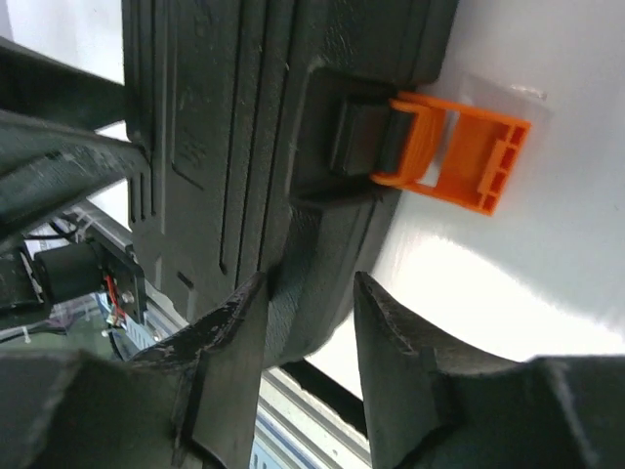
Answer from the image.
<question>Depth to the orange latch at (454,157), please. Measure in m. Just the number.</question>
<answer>0.14</answer>
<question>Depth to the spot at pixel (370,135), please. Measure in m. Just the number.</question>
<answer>0.13</answer>
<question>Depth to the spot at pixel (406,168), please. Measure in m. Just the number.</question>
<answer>0.14</answer>
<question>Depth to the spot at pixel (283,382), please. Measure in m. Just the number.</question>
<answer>0.28</answer>
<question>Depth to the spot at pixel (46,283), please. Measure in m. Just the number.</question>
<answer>0.41</answer>
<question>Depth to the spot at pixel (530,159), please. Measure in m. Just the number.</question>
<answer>0.14</answer>
